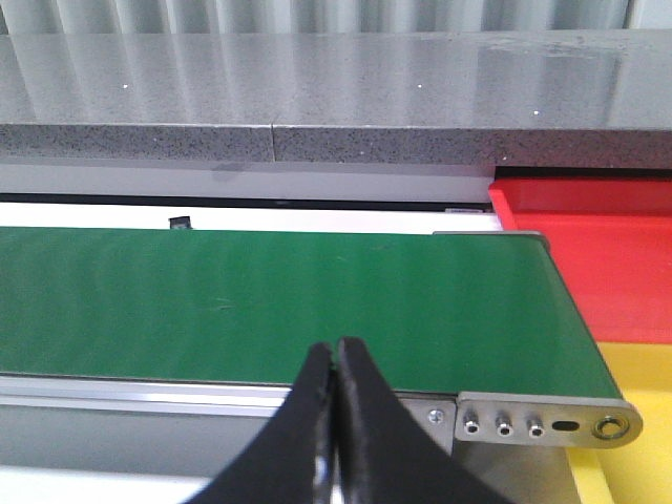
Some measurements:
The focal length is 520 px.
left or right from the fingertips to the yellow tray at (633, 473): right
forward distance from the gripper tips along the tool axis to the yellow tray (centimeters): 11.8
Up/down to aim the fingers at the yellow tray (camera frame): down
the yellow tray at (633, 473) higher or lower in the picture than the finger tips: lower
